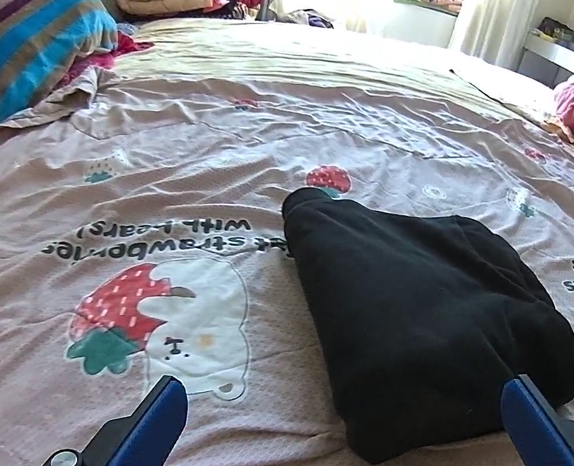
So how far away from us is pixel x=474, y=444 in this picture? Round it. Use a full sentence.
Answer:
Relative to the camera, pixel x=474, y=444 sits at a depth of 0.21 m.
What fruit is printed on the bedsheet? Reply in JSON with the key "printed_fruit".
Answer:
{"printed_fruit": "strawberry"}
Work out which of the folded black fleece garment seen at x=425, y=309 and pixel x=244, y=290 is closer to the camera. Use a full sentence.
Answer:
Of the folded black fleece garment seen at x=425, y=309 and pixel x=244, y=290, nearest the camera position is the folded black fleece garment seen at x=425, y=309.
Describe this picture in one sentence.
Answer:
A dark folded piece of cloth lies on a bed with a pale printed sheet, with the tips of a gripper's two blue fingers showing at the bottom and a striped fabric item at the upper left.
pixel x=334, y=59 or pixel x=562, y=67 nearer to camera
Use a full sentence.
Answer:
Between pixel x=334, y=59 and pixel x=562, y=67, the one more in the foreground is pixel x=334, y=59.
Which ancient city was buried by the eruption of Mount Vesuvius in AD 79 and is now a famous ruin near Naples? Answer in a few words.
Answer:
Pompeii
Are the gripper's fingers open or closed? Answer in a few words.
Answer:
Open, with the fingers spread apart.
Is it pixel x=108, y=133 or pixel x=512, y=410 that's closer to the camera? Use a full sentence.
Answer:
Of pixel x=108, y=133 and pixel x=512, y=410, the camera is closer to pixel x=512, y=410.
